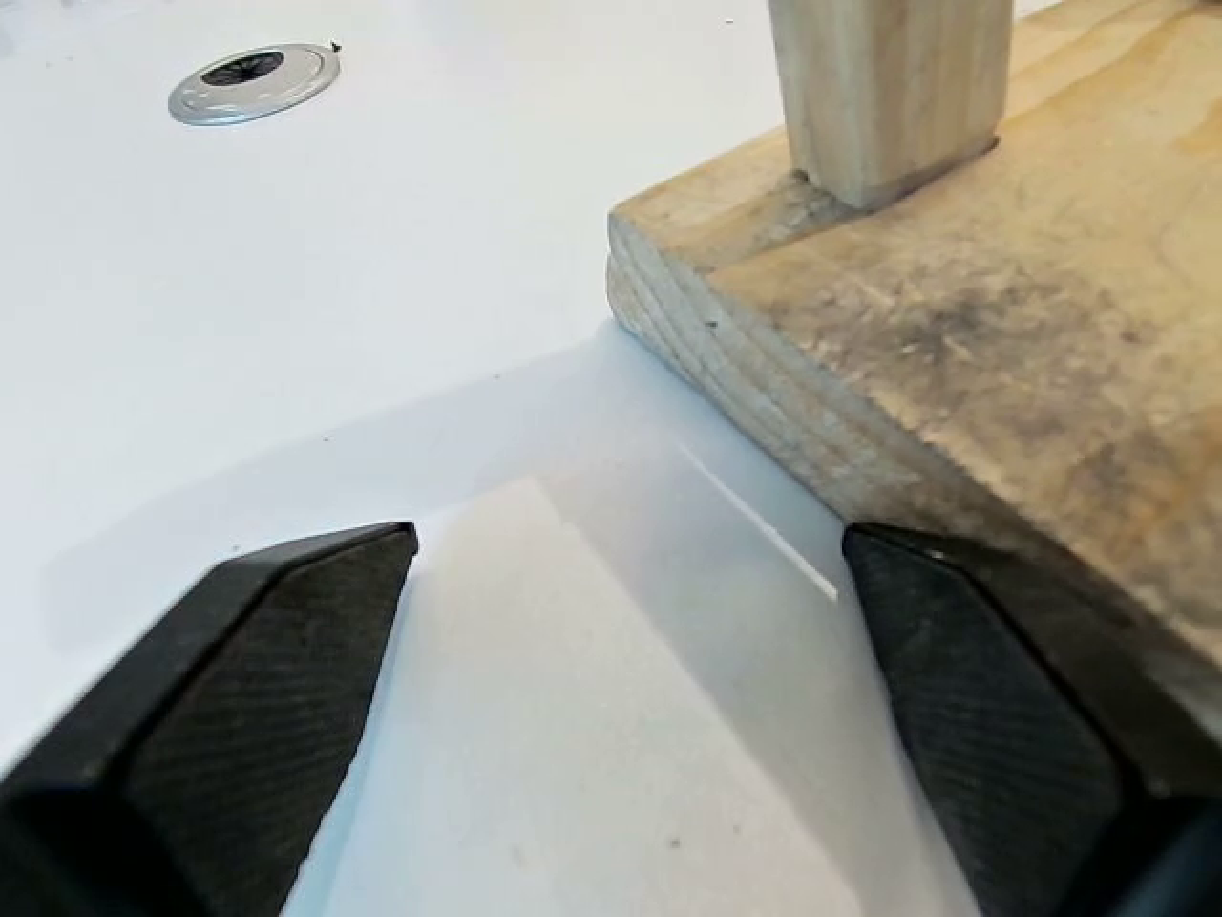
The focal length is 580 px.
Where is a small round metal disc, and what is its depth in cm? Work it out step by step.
Location: (254, 83)
Edges: (171, 112), (339, 56)
Size in the image = √((339 − 171)² + (112 − 56)²) = 177 px
Physical size ≈ 6.3 cm
Depth = focal length × physical size / size in the image = 580 × 6.3 / 177 = 20.6 cm
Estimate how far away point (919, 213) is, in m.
0.099
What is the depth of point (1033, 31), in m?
0.129
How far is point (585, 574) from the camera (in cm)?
10.1
